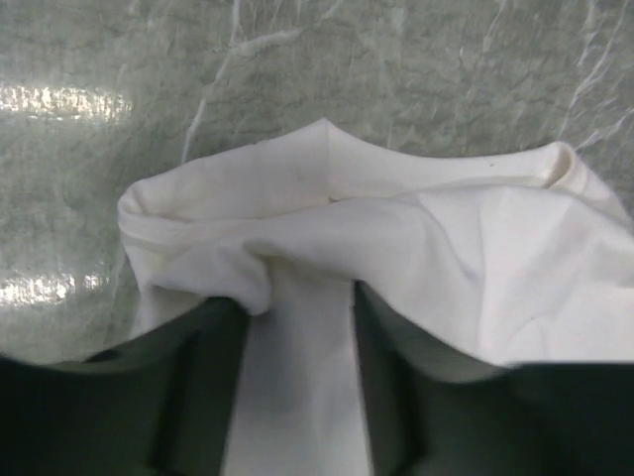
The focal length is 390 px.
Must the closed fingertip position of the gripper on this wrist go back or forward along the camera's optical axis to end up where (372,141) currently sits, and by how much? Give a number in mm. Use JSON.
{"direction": "forward", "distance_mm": 29}

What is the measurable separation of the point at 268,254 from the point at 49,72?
9.3 cm

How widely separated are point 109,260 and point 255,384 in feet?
0.237

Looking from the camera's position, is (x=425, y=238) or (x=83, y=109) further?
(x=425, y=238)

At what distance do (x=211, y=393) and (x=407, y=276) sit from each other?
0.338 ft

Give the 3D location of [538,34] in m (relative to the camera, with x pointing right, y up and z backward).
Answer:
(0.119, 0.111, -0.205)

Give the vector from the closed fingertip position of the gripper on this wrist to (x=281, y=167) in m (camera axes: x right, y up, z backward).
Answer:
(-0.008, 0.047, -0.008)

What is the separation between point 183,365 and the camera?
0.074 meters

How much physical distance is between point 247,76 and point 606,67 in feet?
0.734

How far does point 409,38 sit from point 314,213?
0.311 feet

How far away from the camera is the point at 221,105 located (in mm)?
148

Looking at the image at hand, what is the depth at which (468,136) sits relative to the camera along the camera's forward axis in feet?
0.656

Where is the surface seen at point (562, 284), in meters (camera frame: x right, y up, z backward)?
(0.139, -0.025, -0.216)

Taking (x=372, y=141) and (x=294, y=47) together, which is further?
(x=372, y=141)

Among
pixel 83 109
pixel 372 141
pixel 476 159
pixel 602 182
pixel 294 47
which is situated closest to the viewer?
pixel 83 109

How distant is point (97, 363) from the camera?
67mm

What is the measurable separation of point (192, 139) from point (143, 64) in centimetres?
3.0

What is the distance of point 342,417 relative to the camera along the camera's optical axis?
16.8 centimetres

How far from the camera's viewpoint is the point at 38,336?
0.139m

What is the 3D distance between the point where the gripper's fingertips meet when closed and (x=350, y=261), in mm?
22

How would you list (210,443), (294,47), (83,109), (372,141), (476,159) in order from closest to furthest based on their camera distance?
1. (210,443)
2. (83,109)
3. (294,47)
4. (372,141)
5. (476,159)

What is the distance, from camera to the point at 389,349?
0.269ft

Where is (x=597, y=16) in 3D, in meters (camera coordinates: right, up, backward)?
(0.162, 0.129, -0.221)

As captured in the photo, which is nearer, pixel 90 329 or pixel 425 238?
pixel 90 329

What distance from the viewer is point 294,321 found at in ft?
0.504

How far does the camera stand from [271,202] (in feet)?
0.511

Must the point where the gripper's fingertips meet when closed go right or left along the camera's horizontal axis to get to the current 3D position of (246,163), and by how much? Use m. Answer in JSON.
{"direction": "left", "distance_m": 0.021}
